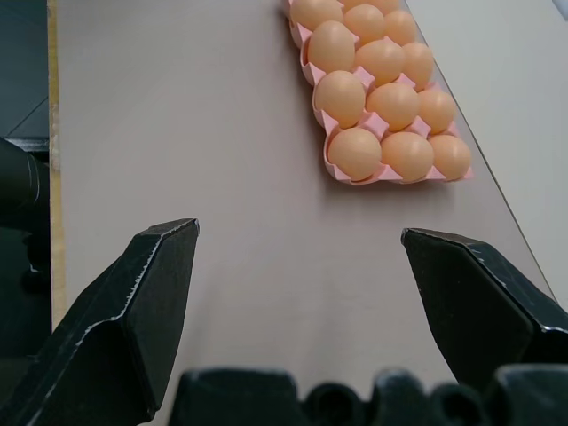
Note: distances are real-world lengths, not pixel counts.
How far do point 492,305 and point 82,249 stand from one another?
19.5cm

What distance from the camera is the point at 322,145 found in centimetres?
28.8

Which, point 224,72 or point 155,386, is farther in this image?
point 224,72

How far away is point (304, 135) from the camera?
0.937ft

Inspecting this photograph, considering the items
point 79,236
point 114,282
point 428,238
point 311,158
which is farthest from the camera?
point 311,158

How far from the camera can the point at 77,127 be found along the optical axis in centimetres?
22.2

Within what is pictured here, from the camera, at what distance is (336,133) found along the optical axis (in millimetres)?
265

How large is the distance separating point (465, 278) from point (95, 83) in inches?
10.18

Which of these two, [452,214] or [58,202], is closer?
[58,202]

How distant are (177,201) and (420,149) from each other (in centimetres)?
17.9

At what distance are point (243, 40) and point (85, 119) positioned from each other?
156mm

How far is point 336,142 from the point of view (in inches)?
9.91

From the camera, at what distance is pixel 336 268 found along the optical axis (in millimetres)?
233

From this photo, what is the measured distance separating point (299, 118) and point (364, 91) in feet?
0.183

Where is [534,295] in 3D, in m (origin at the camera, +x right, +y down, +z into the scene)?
(0.046, 0.015, 0.062)

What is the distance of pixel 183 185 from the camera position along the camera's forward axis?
22.8 cm

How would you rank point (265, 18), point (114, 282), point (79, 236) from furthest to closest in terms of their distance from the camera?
1. point (265, 18)
2. point (79, 236)
3. point (114, 282)

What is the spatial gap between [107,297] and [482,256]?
0.233ft

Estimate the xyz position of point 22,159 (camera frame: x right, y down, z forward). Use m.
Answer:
(-0.295, -0.061, 0.397)

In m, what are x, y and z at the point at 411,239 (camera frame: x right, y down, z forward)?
(0.037, 0.008, 0.098)

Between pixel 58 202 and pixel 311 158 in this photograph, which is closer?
pixel 58 202

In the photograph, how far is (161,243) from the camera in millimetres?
72

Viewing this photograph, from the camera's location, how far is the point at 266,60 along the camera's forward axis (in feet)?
1.013
